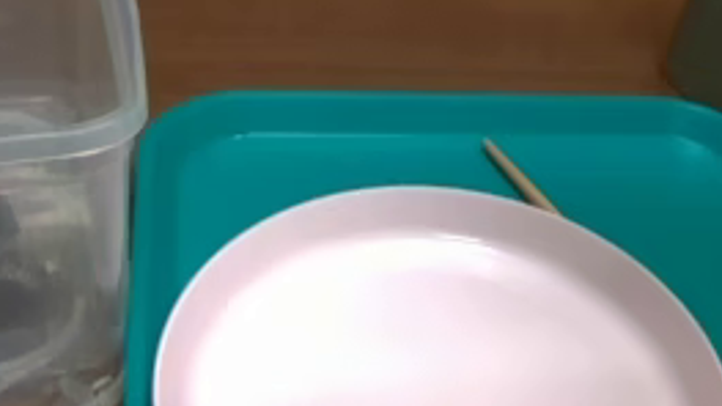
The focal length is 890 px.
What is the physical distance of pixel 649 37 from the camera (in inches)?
21.34

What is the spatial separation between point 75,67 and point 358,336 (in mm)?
168

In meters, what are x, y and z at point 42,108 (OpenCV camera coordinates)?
(-0.130, -0.039, 0.394)

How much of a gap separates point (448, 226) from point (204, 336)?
0.350 feet

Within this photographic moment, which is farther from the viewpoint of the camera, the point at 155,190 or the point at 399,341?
the point at 155,190

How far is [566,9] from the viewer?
0.56 meters

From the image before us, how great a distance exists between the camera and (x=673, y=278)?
1.180 feet

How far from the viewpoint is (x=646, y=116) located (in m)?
0.44

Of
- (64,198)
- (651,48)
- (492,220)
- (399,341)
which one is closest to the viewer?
(64,198)

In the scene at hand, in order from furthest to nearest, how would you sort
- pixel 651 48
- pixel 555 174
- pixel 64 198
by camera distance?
pixel 651 48 > pixel 555 174 > pixel 64 198

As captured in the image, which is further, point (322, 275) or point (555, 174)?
point (555, 174)

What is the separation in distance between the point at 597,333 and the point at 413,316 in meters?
0.07

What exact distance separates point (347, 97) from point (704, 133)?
0.18 meters

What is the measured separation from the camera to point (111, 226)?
251 millimetres

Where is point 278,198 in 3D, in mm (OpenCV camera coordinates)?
(-32, -2, 376)

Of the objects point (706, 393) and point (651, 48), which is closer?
point (706, 393)

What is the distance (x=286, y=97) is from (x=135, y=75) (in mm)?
169

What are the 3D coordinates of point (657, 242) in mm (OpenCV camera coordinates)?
(130, 17, 377)

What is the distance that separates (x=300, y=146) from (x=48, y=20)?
0.367 feet

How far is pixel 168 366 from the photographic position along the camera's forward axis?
27.7 centimetres

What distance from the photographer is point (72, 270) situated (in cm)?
26.0

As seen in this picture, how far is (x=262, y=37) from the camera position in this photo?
1.594 feet

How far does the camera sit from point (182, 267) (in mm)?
339
